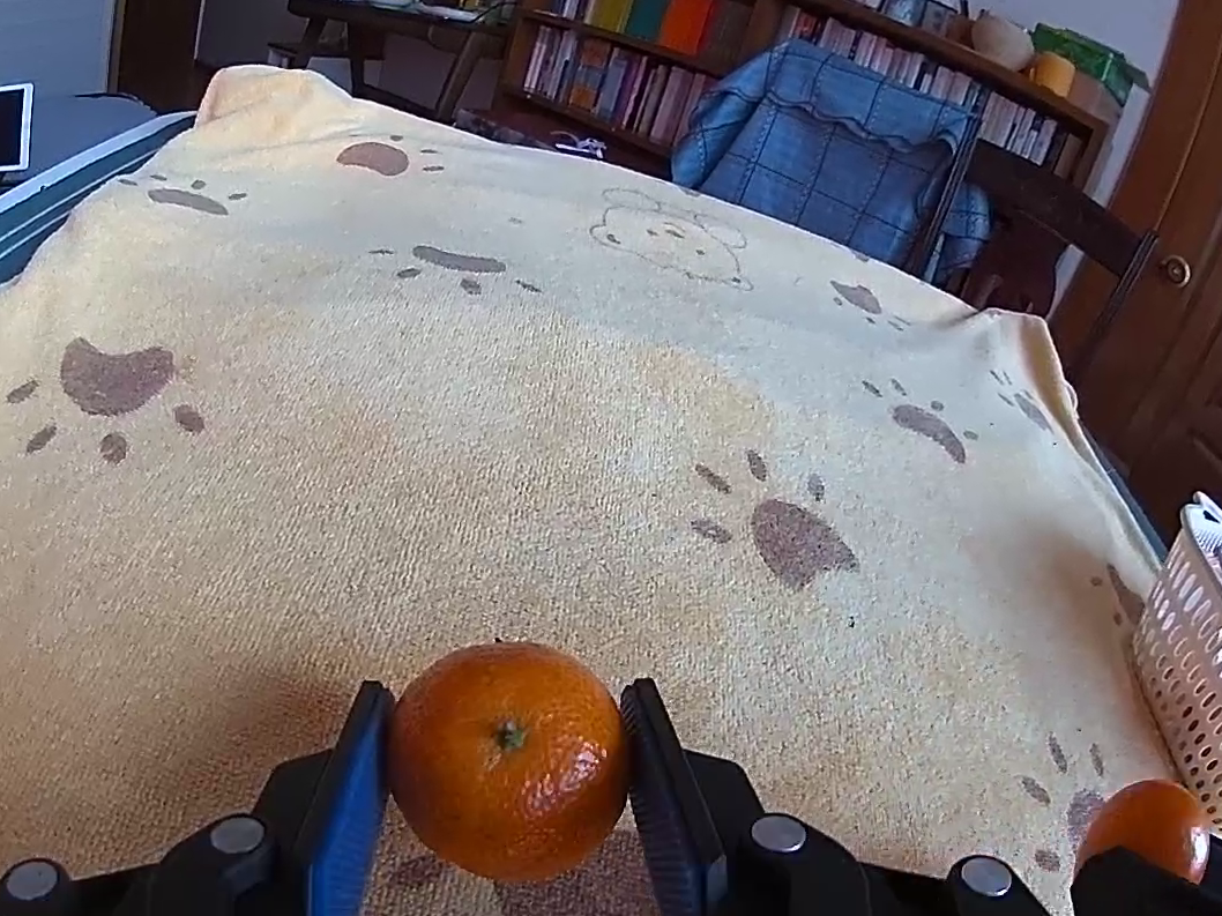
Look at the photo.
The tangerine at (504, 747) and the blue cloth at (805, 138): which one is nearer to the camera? tangerine
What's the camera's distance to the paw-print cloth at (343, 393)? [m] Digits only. 0.222
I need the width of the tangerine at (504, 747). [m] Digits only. 0.037
